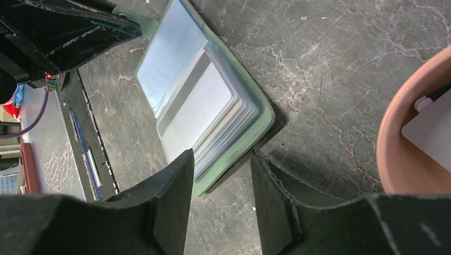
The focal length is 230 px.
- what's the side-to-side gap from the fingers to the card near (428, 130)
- 8.2 centimetres right.
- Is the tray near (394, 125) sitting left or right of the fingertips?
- Right.
